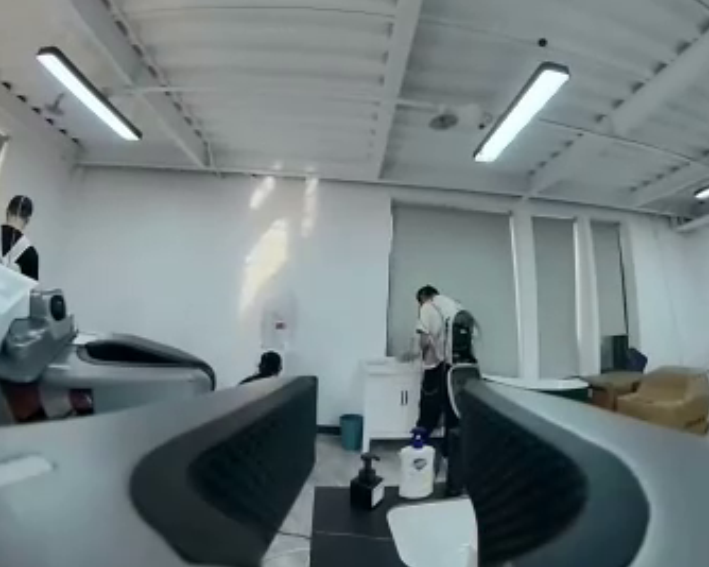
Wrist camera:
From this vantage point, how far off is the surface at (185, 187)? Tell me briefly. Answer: It's about 3.56 metres away.
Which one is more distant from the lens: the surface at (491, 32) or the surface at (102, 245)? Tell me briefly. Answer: The surface at (102, 245) lies farther out.
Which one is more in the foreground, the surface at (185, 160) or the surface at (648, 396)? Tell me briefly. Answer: The closer one is the surface at (648, 396).
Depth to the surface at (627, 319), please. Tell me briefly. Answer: 3.59 metres from the camera.
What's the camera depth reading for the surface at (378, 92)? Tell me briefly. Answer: 2.15 metres.
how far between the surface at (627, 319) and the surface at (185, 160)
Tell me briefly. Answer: It's about 6.06 metres.
